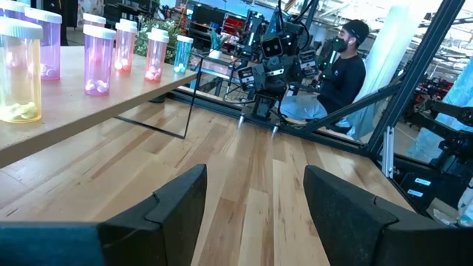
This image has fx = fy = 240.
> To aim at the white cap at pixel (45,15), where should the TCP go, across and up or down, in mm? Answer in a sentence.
Adjust 181 mm to the left and 83 mm up.
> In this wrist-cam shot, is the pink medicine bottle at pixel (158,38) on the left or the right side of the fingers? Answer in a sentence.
I'd say left.
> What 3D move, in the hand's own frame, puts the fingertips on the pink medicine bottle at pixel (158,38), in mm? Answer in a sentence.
In the end effector's own frame, reaching the pink medicine bottle at pixel (158,38) takes a move of 114 mm to the left, 68 mm up and 237 mm forward.
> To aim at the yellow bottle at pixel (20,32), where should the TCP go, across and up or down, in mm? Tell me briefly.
135 mm to the left and 64 mm up.
